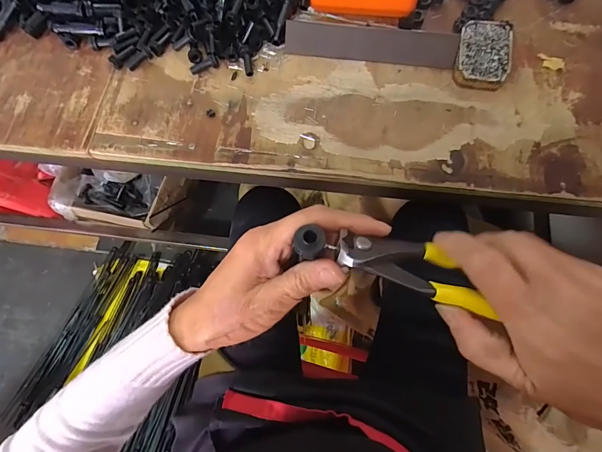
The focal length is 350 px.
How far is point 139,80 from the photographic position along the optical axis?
46.1 centimetres

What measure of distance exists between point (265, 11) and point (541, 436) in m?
0.701

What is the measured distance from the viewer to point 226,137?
0.431 m

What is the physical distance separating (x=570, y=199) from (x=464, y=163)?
0.117 m

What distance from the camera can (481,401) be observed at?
24.76 inches

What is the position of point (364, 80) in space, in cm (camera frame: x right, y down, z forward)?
(8.1, -18.6, 44.2)

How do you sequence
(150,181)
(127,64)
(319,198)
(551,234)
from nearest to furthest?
1. (127,64)
2. (551,234)
3. (150,181)
4. (319,198)

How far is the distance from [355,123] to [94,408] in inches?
15.09

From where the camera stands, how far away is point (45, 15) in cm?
47.1

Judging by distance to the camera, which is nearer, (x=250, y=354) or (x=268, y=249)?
(x=268, y=249)

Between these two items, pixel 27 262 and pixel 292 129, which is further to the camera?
pixel 27 262

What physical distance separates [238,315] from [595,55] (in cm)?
51.9

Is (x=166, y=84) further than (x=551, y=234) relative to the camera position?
No

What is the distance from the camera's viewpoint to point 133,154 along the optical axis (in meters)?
0.435

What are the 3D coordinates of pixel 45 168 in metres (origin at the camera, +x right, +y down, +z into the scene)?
(-0.816, -0.184, 1.106)

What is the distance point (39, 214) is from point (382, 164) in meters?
1.047

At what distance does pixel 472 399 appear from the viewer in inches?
19.04

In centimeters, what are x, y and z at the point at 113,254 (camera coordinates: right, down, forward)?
(-60.2, 9.3, 111.3)

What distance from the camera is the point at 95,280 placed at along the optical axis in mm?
1100

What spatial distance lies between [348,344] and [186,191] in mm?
684

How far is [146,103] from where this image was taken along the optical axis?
1.476 feet

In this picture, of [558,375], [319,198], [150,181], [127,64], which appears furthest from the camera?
[319,198]

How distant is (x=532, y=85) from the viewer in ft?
1.377
